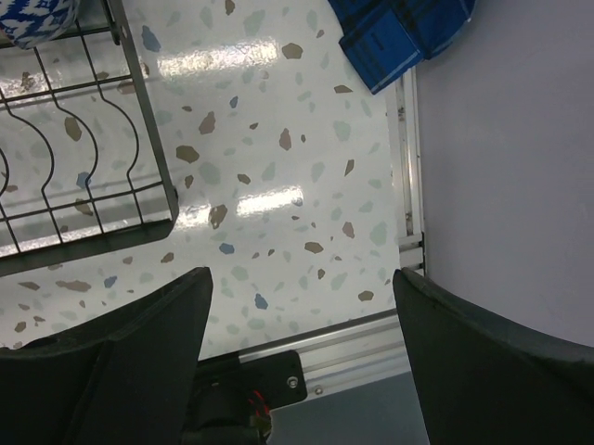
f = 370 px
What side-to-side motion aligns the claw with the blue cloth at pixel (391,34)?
The left/right displacement of the blue cloth at pixel (391,34) relative to the tool tip is 7.7 centimetres right.
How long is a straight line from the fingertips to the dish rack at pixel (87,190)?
The dish rack at pixel (87,190) sits 27.5 centimetres from the gripper's fingertips.
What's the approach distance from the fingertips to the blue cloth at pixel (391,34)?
In the pointing direction, the distance still to close between the jaws and the blue cloth at pixel (391,34) is 25.1 centimetres.
